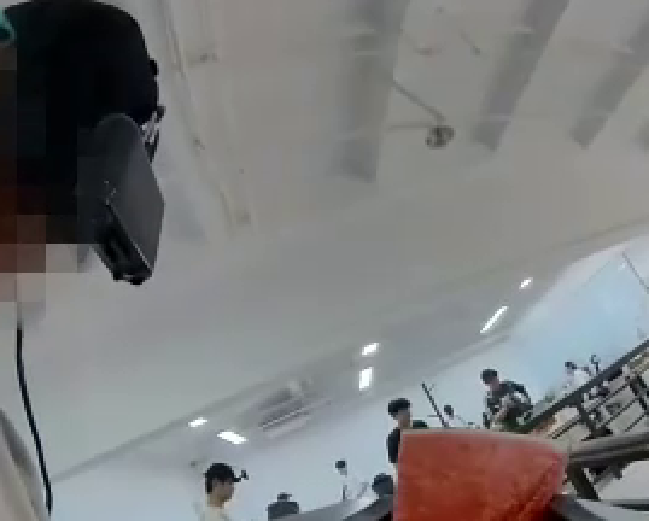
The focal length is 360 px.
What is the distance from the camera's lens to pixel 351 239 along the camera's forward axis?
295.0cm

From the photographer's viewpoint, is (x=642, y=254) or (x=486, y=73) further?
(x=642, y=254)

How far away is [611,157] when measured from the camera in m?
3.39

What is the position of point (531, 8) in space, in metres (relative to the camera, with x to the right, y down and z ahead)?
(1.327, -1.961, 2.208)

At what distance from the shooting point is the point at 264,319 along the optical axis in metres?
2.67

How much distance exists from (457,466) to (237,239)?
9.770 ft

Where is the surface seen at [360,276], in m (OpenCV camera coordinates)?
(0.266, 0.115, 2.811)

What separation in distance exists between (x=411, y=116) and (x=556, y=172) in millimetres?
1775

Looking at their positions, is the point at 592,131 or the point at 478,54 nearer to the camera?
the point at 478,54

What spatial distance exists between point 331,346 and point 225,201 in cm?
121.6

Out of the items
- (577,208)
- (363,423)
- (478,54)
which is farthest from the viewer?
(363,423)

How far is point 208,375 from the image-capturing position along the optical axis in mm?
2518

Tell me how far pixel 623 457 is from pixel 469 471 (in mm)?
954

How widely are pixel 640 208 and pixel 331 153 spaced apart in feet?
11.12

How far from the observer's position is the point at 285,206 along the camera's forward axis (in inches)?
119.89

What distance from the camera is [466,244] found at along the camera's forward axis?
9.594 ft

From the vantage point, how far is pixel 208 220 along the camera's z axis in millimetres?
2736

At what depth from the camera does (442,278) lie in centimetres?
278.5

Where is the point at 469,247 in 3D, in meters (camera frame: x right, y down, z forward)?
(1.182, -0.138, 2.910)

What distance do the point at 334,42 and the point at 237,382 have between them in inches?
86.48

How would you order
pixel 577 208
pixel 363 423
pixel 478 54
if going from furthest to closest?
pixel 363 423, pixel 577 208, pixel 478 54

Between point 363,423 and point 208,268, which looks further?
point 363,423

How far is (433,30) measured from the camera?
226.8cm
